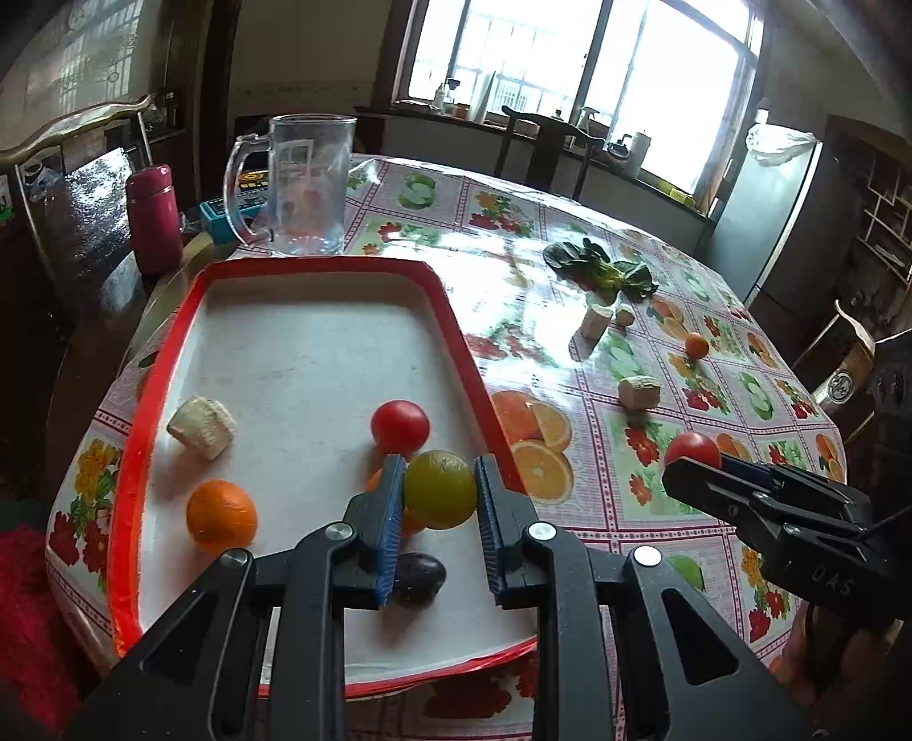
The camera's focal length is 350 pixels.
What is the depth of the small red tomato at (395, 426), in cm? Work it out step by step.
Real span ≈ 3.3 cm
Opposite edges: (370, 422), (429, 432)
Apparent span = √((429 - 370)² + (432 - 422)²) = 60 px
Distance = focal length × real span / apparent span = 350 × 3.3 / 60 = 19.2 cm
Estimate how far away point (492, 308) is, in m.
0.336
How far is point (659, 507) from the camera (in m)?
0.206
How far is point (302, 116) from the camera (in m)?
0.258
